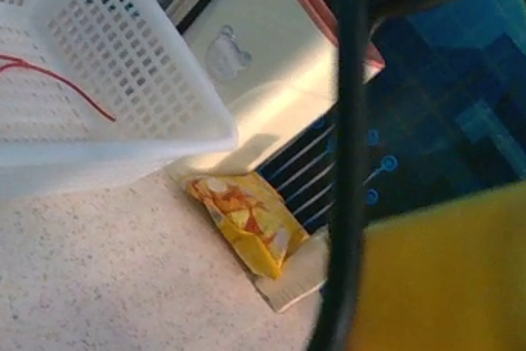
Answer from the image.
How wide does the hand have to open to take the yellow packet?
=> About 10.2 cm
Distance of the yellow packet from the lens?
=> About 56.1 cm
